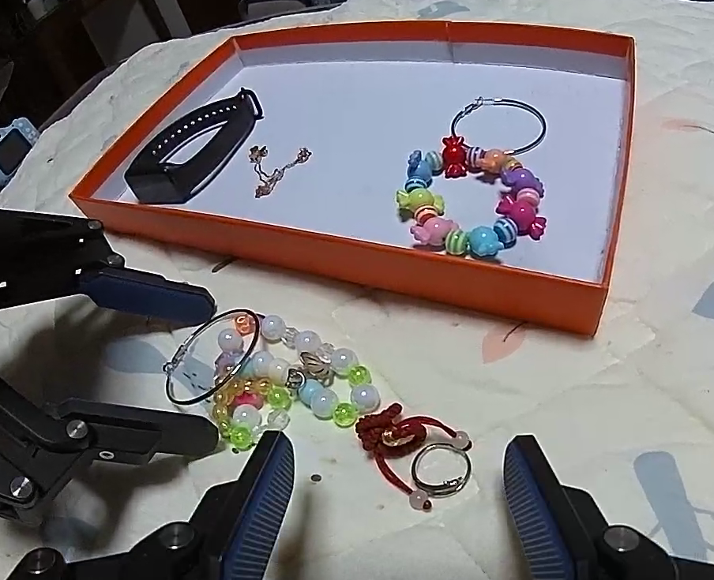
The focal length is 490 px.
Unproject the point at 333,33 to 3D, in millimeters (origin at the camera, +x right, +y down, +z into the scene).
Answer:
(-20, -184, 314)

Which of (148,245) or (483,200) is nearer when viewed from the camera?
(483,200)

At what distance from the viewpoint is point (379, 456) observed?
0.15 meters

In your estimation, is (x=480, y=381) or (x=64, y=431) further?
(x=480, y=381)

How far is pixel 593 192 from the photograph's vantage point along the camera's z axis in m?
0.19

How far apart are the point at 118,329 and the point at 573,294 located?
20.3 cm

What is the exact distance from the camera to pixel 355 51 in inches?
12.47

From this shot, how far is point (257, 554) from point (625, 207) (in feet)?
0.61

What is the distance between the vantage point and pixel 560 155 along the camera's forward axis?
0.690ft

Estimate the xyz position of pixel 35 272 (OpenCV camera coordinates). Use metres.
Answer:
(-0.134, -0.009, 0.170)

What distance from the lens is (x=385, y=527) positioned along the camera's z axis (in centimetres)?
13.1

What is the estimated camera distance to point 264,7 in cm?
123.4

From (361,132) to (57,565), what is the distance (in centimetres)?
24.5

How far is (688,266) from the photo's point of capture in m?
0.15

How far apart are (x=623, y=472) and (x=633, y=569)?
66mm

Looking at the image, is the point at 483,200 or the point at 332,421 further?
the point at 483,200

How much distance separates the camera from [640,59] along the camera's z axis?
24.7 cm
